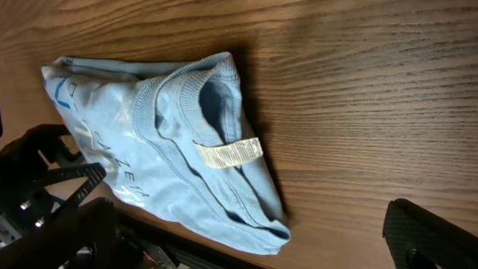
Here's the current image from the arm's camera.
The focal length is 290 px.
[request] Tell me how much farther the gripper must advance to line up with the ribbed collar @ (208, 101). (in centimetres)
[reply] 9.4 centimetres
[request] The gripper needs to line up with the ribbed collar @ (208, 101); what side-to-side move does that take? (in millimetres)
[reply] 26 millimetres left
